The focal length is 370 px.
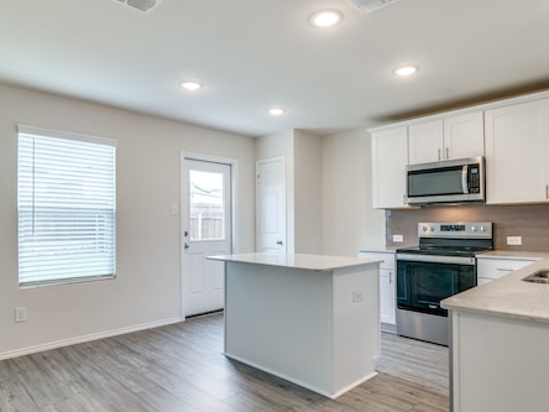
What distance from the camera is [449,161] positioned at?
3.83 metres

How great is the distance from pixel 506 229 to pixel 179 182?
3.67 m

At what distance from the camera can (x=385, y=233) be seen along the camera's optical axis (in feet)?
15.7

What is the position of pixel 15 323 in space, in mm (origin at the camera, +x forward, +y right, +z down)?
(3322, -2348, 1069)

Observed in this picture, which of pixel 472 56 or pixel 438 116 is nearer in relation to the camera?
pixel 472 56

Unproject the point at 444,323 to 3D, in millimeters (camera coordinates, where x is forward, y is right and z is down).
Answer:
(3544, 1626, 1129)

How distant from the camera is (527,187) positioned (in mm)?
3451

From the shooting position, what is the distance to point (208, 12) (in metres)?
2.28

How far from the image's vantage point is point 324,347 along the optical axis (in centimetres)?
257

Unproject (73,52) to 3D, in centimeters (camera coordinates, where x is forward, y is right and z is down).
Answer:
(277, -147, -111)

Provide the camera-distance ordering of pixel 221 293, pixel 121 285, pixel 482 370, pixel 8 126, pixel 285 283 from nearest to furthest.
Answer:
pixel 482 370 < pixel 285 283 < pixel 8 126 < pixel 121 285 < pixel 221 293

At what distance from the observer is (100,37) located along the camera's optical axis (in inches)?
101

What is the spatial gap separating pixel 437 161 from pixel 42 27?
3593 millimetres

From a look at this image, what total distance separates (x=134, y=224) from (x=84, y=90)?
1450 mm

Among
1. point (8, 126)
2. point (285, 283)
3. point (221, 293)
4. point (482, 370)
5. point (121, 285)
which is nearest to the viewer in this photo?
point (482, 370)

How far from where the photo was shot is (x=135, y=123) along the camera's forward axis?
4280 millimetres

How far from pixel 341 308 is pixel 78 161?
2.99 m

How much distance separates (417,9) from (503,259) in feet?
7.39

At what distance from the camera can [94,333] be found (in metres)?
3.80

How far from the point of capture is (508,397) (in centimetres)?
126

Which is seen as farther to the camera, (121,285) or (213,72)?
(121,285)

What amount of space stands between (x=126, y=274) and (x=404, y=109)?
141 inches
